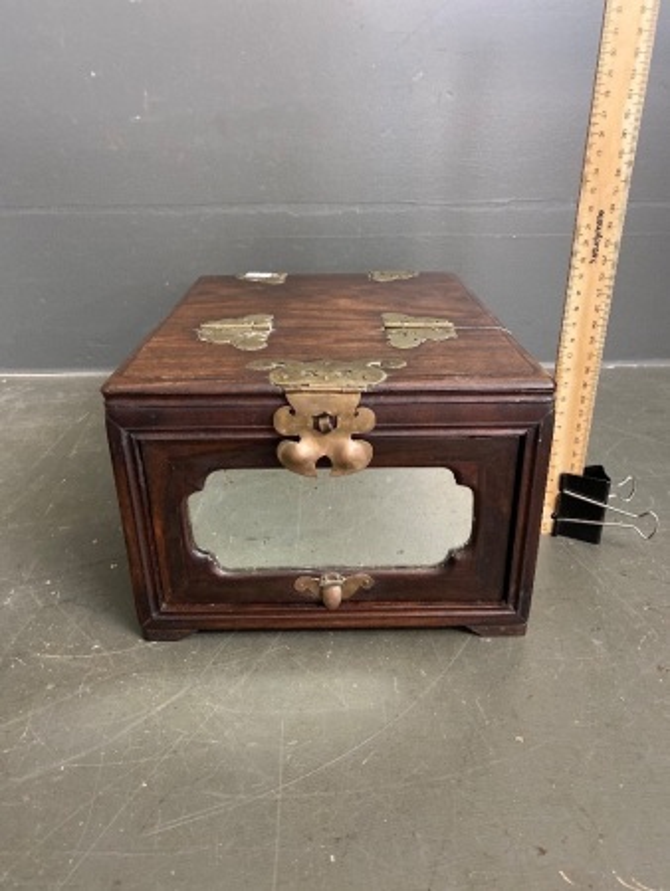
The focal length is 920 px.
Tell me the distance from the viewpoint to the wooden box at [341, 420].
0.483 meters

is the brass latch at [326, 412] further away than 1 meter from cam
no

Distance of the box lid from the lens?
0.557 meters

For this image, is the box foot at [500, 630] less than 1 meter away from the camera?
yes

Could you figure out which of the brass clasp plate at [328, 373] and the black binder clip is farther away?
the black binder clip

